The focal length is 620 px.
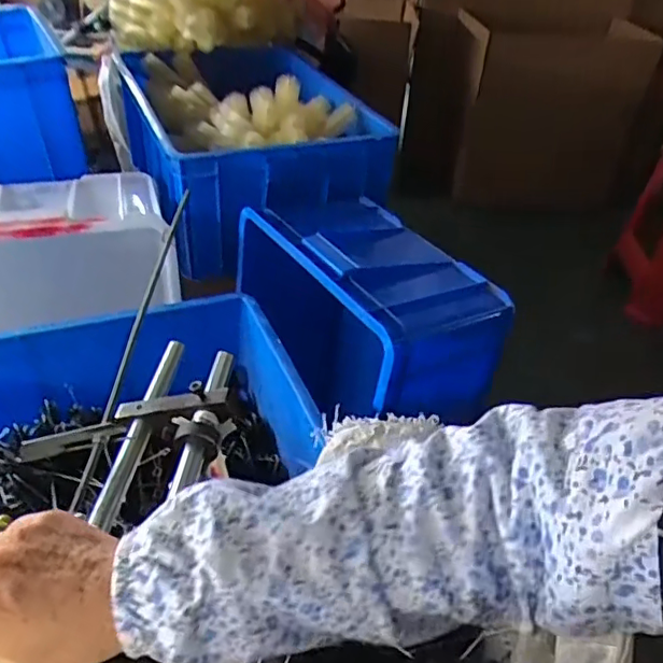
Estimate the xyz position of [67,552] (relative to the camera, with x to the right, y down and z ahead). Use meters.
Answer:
(-0.133, 0.111, 0.315)

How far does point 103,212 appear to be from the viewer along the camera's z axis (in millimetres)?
1114

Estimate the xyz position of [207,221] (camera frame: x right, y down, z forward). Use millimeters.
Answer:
(-204, -181, 1026)

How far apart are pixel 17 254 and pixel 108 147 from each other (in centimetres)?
56.5

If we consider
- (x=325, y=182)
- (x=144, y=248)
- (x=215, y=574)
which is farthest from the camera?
(x=144, y=248)

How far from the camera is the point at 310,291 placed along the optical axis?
1.171 meters

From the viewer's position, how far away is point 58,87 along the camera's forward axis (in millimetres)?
1058

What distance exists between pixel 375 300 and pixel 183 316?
282 mm

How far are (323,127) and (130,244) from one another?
1.377ft

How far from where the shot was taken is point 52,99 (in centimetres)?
105.6

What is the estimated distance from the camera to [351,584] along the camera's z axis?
0.978 ft

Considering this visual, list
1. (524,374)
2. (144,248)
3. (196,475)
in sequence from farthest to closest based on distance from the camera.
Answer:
(524,374), (144,248), (196,475)

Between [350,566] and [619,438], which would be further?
[350,566]

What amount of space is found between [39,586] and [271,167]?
75.3cm

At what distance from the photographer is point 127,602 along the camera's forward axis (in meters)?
0.294

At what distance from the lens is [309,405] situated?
0.752 meters

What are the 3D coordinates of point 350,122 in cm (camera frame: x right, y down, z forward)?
(3.3, -36.2, 108.1)

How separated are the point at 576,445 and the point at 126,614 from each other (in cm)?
22.1

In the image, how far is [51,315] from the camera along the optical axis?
125.5cm

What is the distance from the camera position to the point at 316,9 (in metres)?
1.378

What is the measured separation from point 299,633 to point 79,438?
0.228 meters

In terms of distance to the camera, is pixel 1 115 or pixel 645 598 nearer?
pixel 645 598

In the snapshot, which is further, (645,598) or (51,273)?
(51,273)
